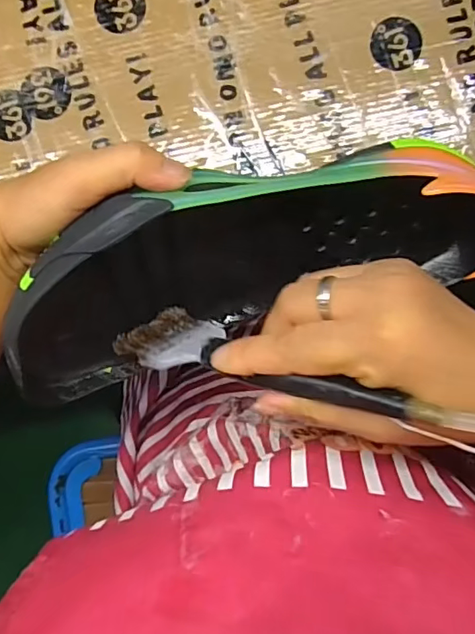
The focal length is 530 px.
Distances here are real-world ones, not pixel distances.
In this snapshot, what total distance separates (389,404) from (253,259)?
11.3cm

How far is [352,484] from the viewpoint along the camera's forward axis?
0.771 feet

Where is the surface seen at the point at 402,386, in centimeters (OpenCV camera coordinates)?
(6.1, 2.6, 20.1)

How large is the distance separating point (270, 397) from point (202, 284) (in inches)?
3.25

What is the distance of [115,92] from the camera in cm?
34.4

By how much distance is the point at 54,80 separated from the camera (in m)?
0.34

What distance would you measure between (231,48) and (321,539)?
299 millimetres

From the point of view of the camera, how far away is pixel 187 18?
342 mm

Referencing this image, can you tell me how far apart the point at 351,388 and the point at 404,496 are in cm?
6.1

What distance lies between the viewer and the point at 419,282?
0.21 m

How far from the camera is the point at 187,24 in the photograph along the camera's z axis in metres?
0.34

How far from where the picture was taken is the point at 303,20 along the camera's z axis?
0.34 meters

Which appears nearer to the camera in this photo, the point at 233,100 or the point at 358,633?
the point at 358,633

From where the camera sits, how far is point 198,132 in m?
0.35

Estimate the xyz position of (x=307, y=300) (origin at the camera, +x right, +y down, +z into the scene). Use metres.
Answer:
(0.029, -0.007, 0.223)

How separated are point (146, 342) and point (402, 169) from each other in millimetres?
154

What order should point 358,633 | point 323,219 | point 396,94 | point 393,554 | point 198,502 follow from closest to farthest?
point 358,633
point 393,554
point 198,502
point 323,219
point 396,94

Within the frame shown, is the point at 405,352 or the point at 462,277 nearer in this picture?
the point at 405,352

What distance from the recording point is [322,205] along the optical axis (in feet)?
0.87

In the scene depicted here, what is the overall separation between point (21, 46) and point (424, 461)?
356mm

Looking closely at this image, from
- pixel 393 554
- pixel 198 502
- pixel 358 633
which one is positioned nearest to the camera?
pixel 358 633

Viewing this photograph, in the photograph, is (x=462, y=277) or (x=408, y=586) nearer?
(x=408, y=586)

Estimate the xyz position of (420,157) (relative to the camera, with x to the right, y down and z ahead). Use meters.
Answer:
(0.090, -0.078, 0.261)
